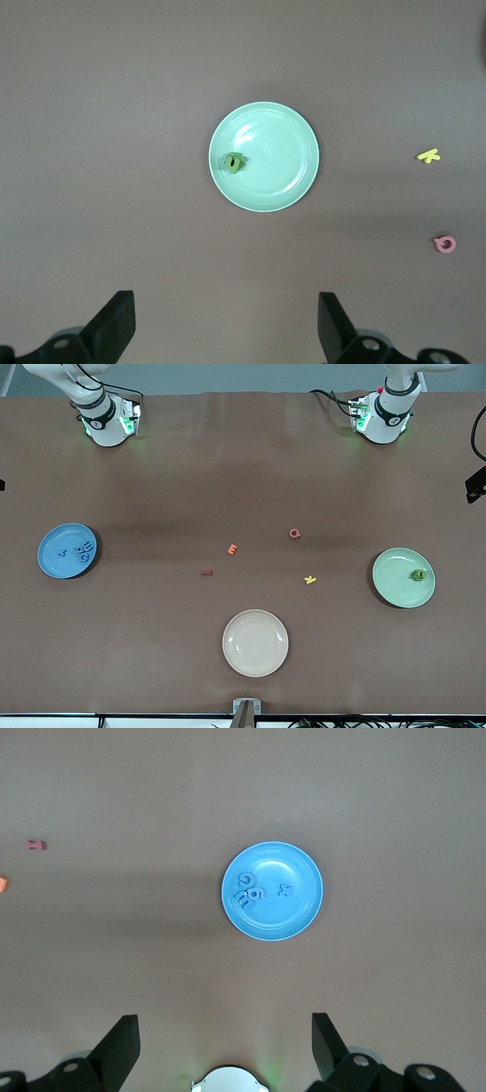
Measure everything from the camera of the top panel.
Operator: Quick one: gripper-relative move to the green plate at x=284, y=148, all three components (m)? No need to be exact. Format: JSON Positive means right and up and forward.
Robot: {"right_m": 0.08, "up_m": 0.11, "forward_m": 0.43}
